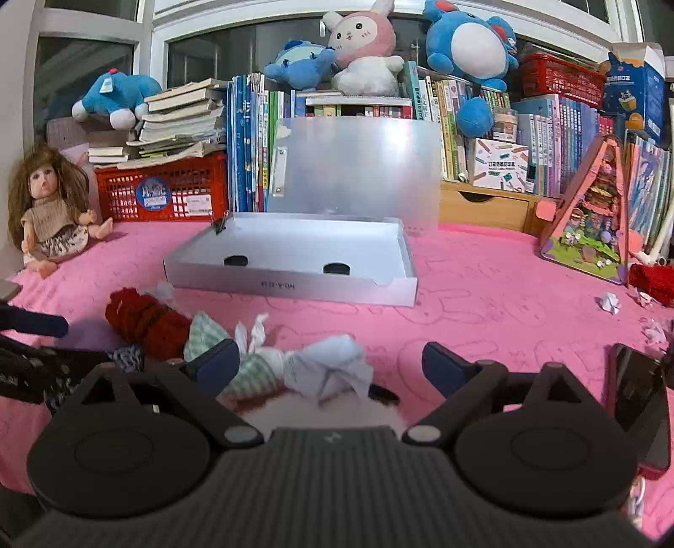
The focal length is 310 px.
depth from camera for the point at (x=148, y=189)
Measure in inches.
Approx. 23.8 inches.
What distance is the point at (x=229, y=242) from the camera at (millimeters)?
Approx. 472 millimeters.
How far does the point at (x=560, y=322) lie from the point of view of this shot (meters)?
Approx. 0.294 meters.
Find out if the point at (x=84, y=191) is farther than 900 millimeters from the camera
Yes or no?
No.
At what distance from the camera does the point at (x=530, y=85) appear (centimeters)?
Approx. 52.3 centimeters.
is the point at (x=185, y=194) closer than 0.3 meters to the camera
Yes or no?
No.
